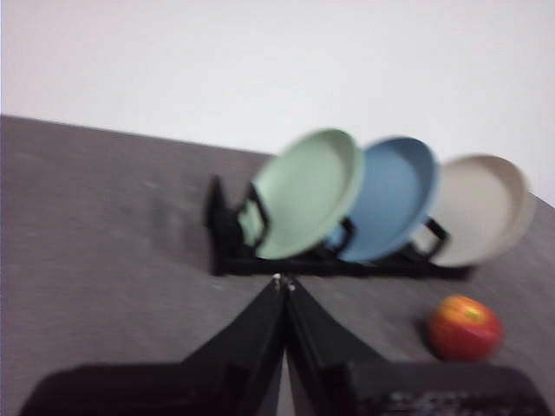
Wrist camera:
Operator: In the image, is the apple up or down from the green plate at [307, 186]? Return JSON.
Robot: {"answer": "down"}
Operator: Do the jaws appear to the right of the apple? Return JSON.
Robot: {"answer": false}
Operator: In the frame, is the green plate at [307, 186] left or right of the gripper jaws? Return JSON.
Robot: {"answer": "right"}
